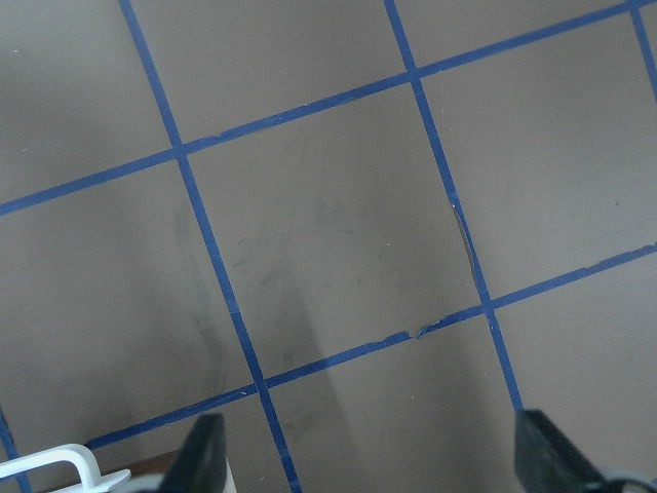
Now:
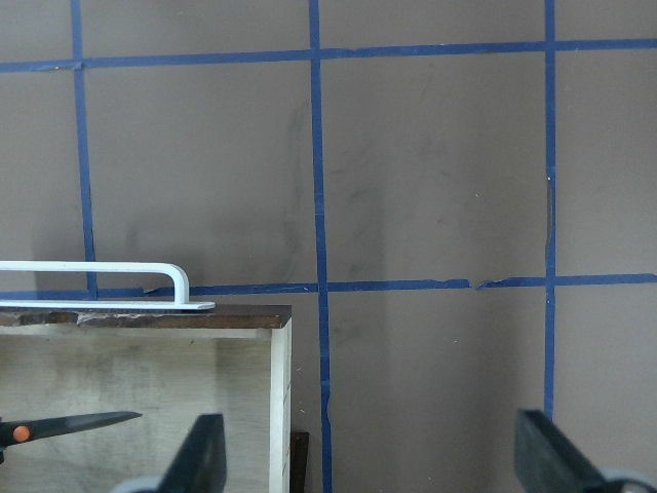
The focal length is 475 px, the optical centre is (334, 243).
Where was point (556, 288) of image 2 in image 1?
[496, 311]
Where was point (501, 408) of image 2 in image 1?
[480, 449]
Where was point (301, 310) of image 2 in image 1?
[245, 417]
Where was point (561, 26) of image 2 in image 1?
[417, 52]
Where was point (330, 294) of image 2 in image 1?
[270, 390]
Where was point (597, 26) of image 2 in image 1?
[453, 42]
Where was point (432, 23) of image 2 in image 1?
[289, 86]
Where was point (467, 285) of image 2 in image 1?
[407, 336]
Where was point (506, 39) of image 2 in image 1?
[368, 81]
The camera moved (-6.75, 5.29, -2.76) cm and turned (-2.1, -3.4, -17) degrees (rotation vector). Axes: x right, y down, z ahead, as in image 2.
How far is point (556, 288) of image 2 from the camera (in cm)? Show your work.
Same point in image 1: (496, 311)
Lens distortion: small
Corrected for the turn = (496, 311) rotated by (2.1, 3.4, 17) degrees = (502, 344)
Parallax in y = 344 − 288 = 56 px
Pixels from centre = 344 − 243 = 101 px
Depth = (focal length × move down − pixels from centre × move ahead) ÷ parallax = (475 × 5.29 − 101 × (-2.76)) ÷ 56 = (2512.75 − (-278.76)) ÷ 56 = 2791.51 ÷ 56 = 49.8 cm
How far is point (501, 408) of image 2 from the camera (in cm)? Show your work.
Same point in image 1: (480, 449)
Lens distortion: small
Corrected for the turn = (480, 449) rotated by (2.1, 3.4, 17) degrees = (444, 470)
Parallax in y = 470 − 408 = 62 px
Pixels from centre = 470 − 243 = 227 px
Depth = (focal length × move down − pixels from centre × move ahead) ÷ parallax = (475 × 5.29 − 227 × (-2.76)) ÷ 62 = (2512.75 − (-626.52)) ÷ 62 = 3139.27 ÷ 62 = 50.6 cm
